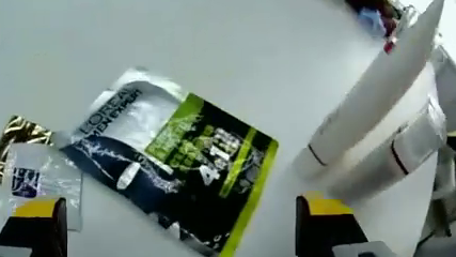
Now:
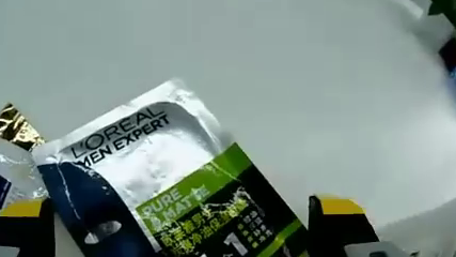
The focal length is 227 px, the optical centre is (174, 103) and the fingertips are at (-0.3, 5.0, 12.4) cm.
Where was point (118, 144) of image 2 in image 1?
[113, 114]
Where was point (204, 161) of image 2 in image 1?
[175, 108]
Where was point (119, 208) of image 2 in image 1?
[133, 154]
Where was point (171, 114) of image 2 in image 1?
[141, 87]
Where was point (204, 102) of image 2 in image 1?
[161, 75]
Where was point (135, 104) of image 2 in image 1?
[113, 88]
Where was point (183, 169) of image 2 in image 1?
[164, 117]
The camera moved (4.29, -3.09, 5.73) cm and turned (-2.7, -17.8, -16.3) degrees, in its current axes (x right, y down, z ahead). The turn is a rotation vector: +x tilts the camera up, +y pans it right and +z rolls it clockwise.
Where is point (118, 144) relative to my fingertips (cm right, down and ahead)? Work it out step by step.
In image 1: (113, 114)
Lens distortion: small
With the camera's turn undone = (113, 114) rotated by (2.7, 17.8, 16.3) degrees = (185, 96)
Shift in x = 185 - 118 = 67 px
Pixels from centre = 185 - 174 = 11 px
Depth = (focal length * move right - pixels from centre * move ahead) / shift = (227 * 4.29 - 11 * 5.73) / 67 = (973.83 - 63.03) / 67 = 910.8 / 67 = 13.6 cm
Right of the camera ≈ -3.5 cm
Down from the camera ≈ 2.5 cm
Offset = (right, down, depth) - fingertips = (-3.5, 2.5, 13.6) - (-0.3, 5.0, 12.4) = (-3.2, -2.5, 1.2) cm
Between the fingers? no
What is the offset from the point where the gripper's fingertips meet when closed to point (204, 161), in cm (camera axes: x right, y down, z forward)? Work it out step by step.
In image 1: (175, 108)
Lens distortion: small
With the camera's turn undone = (175, 108) rotated by (2.7, 17.8, 16.3) degrees = (247, 108)
Shift in y = 108 - 161 = -53 px
Pixels from centre = 108 - 103 = 5 px
Depth = (focal length * move down - pixels from centre * move ahead) / shift = (227 * (-3.09) - 5 * 5.73) / (-53) = (-701.43 - 28.65) / (-53) = -730.08 / (-53) = 13.8 cm
Right of the camera = (x - centre x) * depth / focal length = (204 - 174) * 13.8 / 227 = 1.8 cm
Down from the camera = (y - centre y) * depth / focal length = (161 - 103) * 13.8 / 227 = 3.5 cm
Offset = (right, down, depth) - fingertips = (1.8, 3.5, 13.8) - (-0.3, 5.0, 12.4) = (2.1, -1.5, 1.4) cm
Between the fingers? maybe
